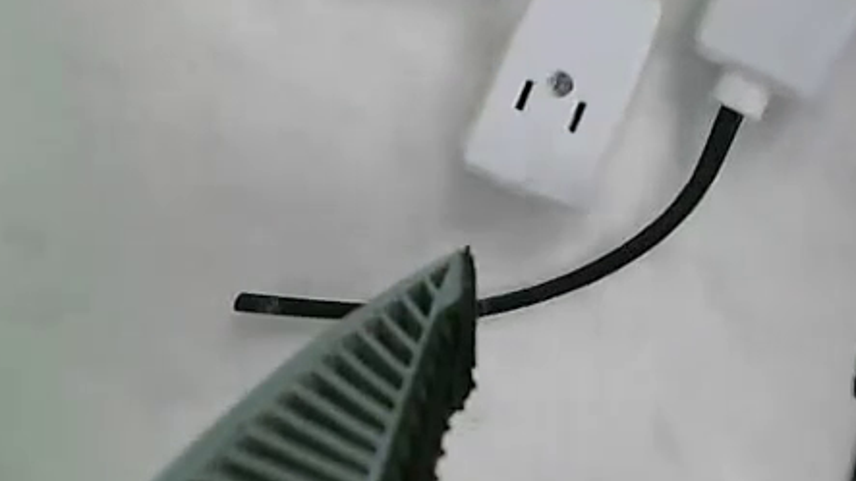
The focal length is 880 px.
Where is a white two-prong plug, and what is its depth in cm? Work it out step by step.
Position in the image: (545, 130)
Endpoints: (511, 47), (630, 97)
Apparent size = sqrt((630 - 511)^2 + (97 - 47)^2) = 129 px
Physical size: about 2.4 cm
Depth = focal length * physical size / apparent size = 880 * 2.4 / 129 = 16.4 cm
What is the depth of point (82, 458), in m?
0.19
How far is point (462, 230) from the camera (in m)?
0.18
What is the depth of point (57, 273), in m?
0.20
